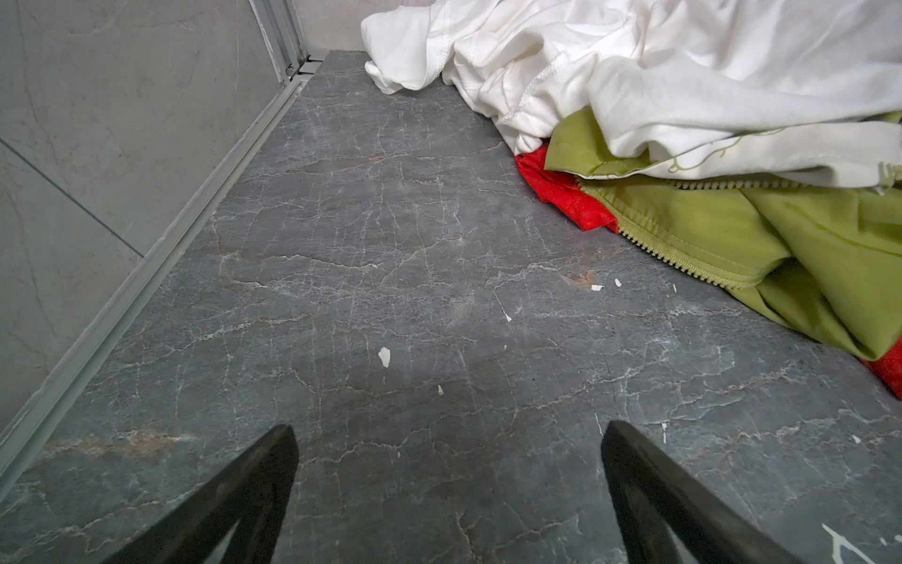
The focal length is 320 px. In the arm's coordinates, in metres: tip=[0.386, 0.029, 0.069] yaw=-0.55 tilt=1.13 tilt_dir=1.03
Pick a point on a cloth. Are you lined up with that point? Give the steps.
Cloth: pixel (555, 186)
Where the gripper would land if it went straight down: (450, 479)
Offset right in the picture ≈ 0.074 m
Offset up in the picture ≈ 0.157 m
Picture right, in the arm's axes = (cos(yaw), sin(yaw)) = (cos(-0.55), sin(-0.55)) = (0.853, -0.523)
Picture up, in the arm's axes = (-sin(yaw), cos(yaw)) = (0.523, 0.853)
Move = offset right · picture right + offset up · picture up = 0.074 · (0.853, -0.523) + 0.157 · (0.523, 0.853) = (0.145, 0.095) m
Goal = tip + move = (0.386, 0.029) + (0.145, 0.095) = (0.531, 0.124) m
Distance to move = √(0.145² + 0.095²) = 0.173 m
Lined up (within 0.02 m)? 0.173 ≥ 0.02, so no
